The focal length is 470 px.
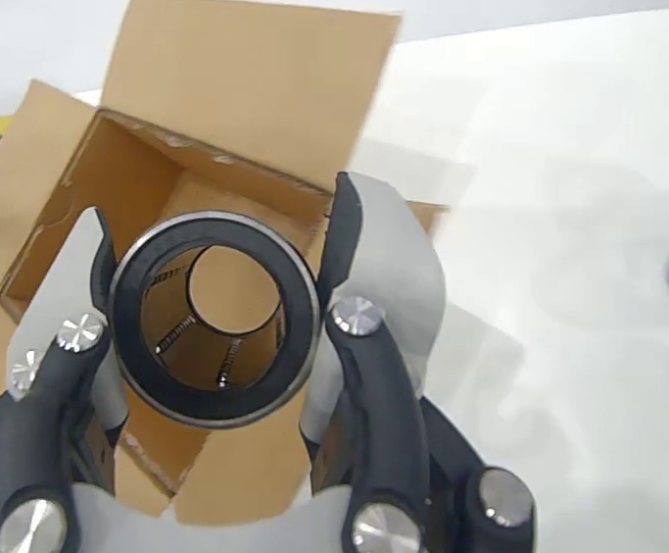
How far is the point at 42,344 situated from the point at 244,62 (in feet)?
1.043

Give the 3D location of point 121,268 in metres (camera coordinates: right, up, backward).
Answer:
(-0.047, 0.001, -0.097)

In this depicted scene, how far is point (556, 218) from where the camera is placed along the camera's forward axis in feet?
1.379

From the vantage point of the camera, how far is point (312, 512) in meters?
0.066

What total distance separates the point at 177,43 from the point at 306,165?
18.6 centimetres

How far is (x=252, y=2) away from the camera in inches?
13.19

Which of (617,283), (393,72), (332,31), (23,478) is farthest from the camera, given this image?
(393,72)

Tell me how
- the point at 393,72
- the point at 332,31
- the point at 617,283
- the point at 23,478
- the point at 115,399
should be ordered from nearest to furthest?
the point at 23,478 → the point at 115,399 → the point at 332,31 → the point at 617,283 → the point at 393,72

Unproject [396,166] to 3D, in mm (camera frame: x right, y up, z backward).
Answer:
(60, 110, -480)

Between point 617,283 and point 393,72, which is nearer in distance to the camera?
point 617,283

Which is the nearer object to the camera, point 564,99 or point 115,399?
point 115,399

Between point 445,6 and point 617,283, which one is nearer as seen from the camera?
point 617,283

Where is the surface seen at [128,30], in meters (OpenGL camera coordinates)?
(-0.203, 0.244, -0.411)

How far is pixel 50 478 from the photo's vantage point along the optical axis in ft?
0.198

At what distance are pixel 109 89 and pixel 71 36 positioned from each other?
6.771ft

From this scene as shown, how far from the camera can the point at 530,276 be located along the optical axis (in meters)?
0.419

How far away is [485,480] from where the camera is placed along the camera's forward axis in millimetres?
80

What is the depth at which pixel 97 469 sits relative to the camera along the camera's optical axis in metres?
0.076

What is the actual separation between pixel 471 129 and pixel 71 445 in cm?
45.6

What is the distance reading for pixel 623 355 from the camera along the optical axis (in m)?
0.386

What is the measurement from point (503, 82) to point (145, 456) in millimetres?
450

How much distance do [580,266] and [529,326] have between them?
62mm

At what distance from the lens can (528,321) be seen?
41.4 cm
